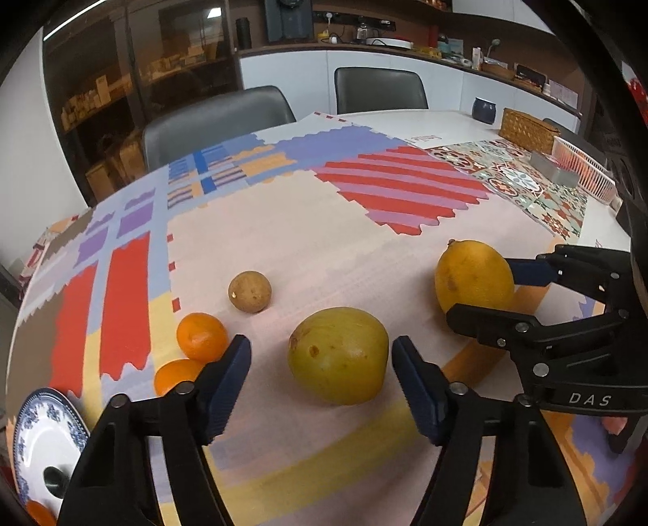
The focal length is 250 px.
Does the brown round fruit near (250, 291) measure wider than 0.59 in across?
Yep.
Guess how far the yellow fruit near (471, 274) is from the lens. Answer in a sentence.
It's about 4.8 in away.
Taking depth into account, what's the distance between the yellow fruit near (471, 274) and the orange near (176, 371)? Answer in a sentence.
It comes to 6.6 in.
